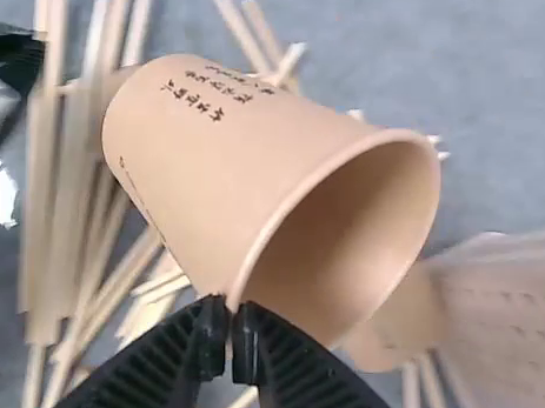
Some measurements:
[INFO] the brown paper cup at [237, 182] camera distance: 13 centimetres.
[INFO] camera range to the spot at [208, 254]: 14 centimetres.
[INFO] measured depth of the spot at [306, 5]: 33 centimetres.
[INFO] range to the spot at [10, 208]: 29 centimetres.
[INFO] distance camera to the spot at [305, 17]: 33 centimetres.
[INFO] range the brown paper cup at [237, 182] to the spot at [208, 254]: 2 centimetres.
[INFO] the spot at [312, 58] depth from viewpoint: 33 centimetres.
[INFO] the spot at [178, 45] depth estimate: 32 centimetres.
